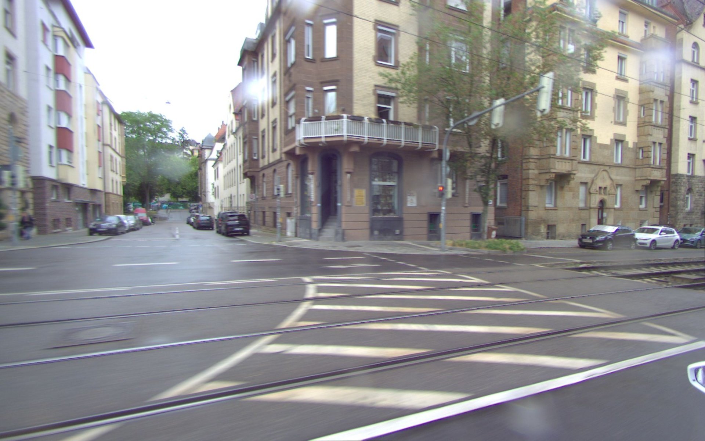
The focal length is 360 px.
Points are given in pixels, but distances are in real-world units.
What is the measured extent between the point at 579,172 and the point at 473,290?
25016 millimetres

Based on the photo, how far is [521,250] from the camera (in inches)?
679

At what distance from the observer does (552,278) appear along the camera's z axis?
8.75 metres

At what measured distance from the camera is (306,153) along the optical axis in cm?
1899

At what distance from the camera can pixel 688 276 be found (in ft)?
35.0

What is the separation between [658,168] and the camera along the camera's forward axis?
30413 mm

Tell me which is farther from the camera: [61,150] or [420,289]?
[61,150]

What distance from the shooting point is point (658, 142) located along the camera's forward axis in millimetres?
30323

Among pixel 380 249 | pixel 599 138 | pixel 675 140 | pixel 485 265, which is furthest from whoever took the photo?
pixel 675 140

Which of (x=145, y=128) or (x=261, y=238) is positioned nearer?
(x=261, y=238)

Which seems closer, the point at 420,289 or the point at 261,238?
the point at 420,289

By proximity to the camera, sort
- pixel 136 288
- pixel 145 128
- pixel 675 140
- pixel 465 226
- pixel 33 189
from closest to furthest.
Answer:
1. pixel 136 288
2. pixel 465 226
3. pixel 33 189
4. pixel 675 140
5. pixel 145 128

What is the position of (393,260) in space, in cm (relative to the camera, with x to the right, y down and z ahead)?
(126, 120, 1206)

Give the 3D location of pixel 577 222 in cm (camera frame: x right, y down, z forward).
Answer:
(1689, -4, 2744)

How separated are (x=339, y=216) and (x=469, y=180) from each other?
895 cm

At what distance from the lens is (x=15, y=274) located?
8145 millimetres

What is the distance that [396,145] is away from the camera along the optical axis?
1974cm

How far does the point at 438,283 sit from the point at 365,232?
1127cm

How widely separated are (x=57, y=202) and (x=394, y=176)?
2728 centimetres

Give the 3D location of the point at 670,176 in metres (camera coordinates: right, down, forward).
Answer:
(29.22, -4.18, 33.49)

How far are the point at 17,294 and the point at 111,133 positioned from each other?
5967cm

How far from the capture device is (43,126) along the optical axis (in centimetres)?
2658

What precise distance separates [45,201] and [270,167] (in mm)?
16128
